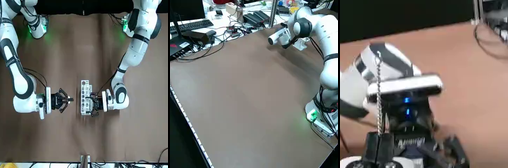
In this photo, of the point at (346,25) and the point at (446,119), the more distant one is the point at (346,25).
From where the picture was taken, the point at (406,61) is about 498 millimeters away.
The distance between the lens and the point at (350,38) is 1446 millimeters.
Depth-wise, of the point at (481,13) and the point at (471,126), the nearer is the point at (471,126).
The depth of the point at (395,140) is 400 millimeters.
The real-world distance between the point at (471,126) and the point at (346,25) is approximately 1061 millimeters.
